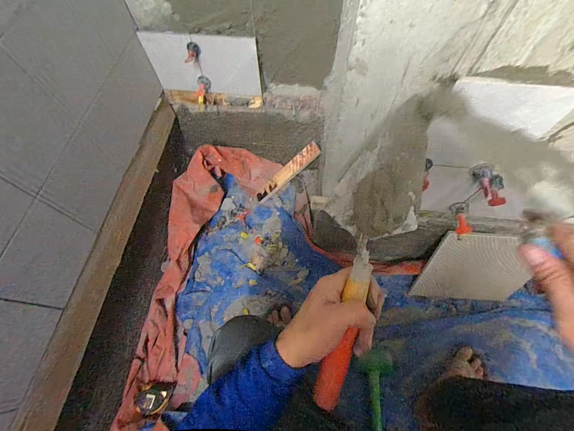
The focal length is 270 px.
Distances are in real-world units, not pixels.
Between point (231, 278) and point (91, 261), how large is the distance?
0.421 m

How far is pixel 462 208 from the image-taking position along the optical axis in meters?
0.522

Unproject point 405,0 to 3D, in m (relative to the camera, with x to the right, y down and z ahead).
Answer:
(0.113, -0.205, 0.254)

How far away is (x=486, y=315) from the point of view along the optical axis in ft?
2.671

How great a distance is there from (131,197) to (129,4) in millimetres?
419

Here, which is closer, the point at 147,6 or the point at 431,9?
the point at 431,9

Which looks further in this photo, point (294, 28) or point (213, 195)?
point (213, 195)

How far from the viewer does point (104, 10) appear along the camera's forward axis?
530mm

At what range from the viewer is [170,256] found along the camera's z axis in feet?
2.692

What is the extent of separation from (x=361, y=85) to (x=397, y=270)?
2.049ft

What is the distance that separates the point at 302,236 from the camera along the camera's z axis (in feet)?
2.996

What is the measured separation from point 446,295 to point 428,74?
75.7 centimetres

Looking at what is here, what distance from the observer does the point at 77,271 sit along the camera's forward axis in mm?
487

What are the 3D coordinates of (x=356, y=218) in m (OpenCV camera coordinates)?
(0.082, 0.004, 0.315)

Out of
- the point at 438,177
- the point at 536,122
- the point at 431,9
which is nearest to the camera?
the point at 431,9

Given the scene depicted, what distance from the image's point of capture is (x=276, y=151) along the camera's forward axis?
37.43 inches

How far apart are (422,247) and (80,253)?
32.81 inches

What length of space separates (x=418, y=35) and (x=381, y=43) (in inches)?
1.43

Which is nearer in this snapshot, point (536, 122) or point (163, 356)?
point (536, 122)

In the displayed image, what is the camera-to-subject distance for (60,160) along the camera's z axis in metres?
0.422

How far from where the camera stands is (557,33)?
26.8 cm

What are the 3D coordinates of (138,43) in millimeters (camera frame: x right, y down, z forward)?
(-349, -405, 625)

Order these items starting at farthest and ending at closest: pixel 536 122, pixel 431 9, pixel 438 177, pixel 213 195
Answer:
1. pixel 213 195
2. pixel 438 177
3. pixel 536 122
4. pixel 431 9
